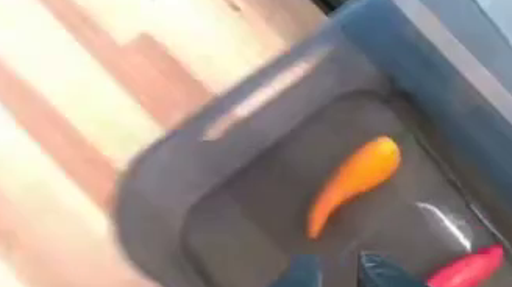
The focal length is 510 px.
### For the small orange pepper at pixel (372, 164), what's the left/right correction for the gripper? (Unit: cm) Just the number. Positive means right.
+2.1

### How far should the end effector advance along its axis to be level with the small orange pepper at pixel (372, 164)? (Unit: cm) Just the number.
11.9

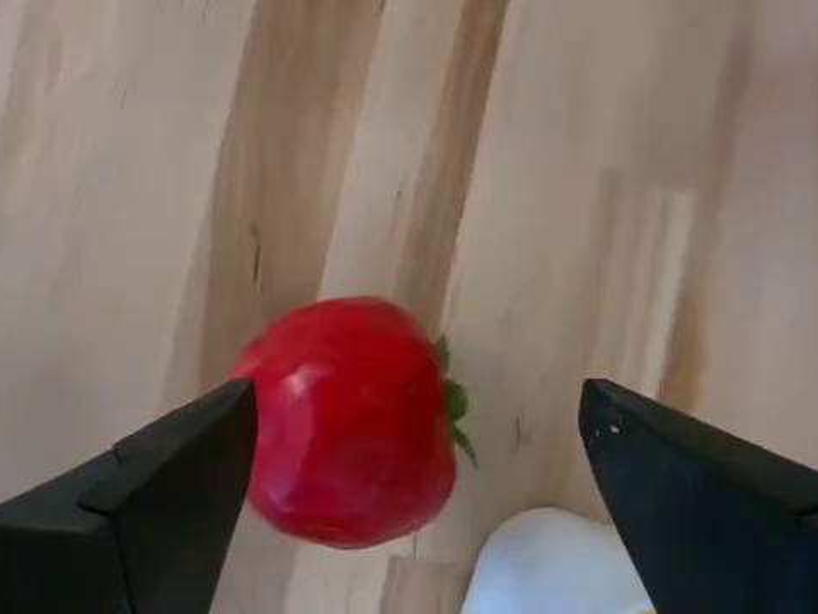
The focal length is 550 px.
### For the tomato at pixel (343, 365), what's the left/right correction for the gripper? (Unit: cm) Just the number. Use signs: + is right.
-1.8

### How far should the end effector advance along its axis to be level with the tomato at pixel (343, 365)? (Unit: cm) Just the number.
2.3

